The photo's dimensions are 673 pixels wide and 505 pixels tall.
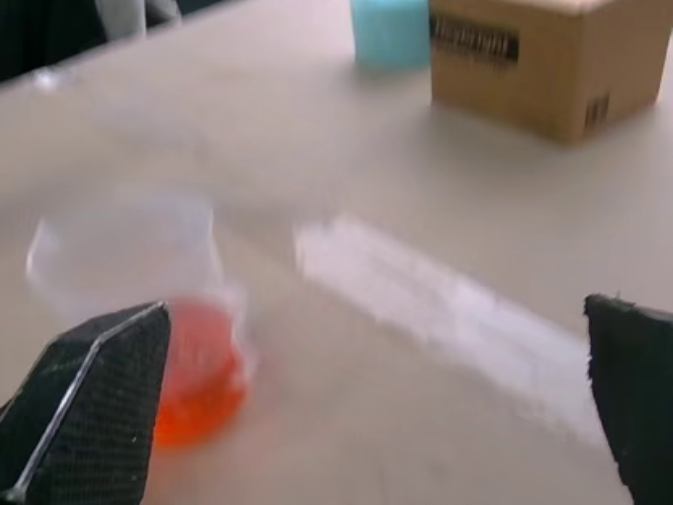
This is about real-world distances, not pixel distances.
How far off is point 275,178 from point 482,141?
0.141m

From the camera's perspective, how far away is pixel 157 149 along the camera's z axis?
0.490 metres

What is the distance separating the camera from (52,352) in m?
0.076

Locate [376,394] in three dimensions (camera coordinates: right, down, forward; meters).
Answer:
(0.017, 0.059, 0.265)

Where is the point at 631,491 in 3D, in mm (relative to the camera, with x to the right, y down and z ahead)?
(41, 33, 87)

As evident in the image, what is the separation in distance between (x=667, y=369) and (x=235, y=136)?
441 mm

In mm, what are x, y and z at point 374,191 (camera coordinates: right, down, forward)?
(24, -37, 401)

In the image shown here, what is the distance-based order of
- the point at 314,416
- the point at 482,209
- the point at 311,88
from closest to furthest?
the point at 314,416, the point at 482,209, the point at 311,88

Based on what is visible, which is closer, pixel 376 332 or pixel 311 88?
pixel 376 332

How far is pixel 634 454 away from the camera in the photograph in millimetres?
88

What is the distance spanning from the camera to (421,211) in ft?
1.235

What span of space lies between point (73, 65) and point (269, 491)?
1.996 ft

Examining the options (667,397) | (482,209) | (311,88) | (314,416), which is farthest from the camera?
(311,88)

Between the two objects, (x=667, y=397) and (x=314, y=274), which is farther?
(x=314, y=274)

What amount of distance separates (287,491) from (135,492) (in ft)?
0.526

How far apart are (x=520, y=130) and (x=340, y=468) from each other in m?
0.286

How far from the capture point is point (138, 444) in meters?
0.085

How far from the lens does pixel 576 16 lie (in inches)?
14.48

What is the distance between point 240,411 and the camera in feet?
0.869

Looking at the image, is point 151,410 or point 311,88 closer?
point 151,410

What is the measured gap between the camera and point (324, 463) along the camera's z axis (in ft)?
0.790

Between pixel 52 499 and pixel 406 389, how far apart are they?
215mm

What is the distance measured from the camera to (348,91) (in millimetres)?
536
